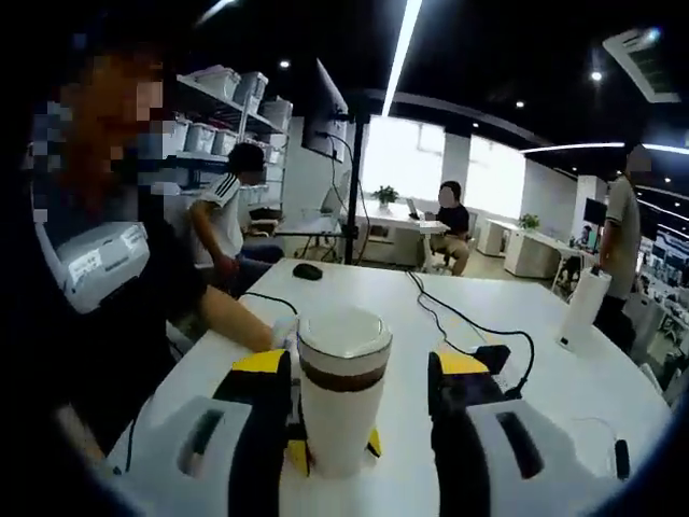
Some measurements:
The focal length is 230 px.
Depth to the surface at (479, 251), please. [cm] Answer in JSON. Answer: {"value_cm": 428.3}
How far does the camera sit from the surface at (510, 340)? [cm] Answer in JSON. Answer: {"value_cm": 44.8}
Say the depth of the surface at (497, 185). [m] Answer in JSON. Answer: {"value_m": 4.187}
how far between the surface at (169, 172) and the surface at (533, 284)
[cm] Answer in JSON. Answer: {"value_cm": 279.4}
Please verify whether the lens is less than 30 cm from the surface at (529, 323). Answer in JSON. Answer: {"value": false}
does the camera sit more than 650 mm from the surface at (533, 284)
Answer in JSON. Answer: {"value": true}
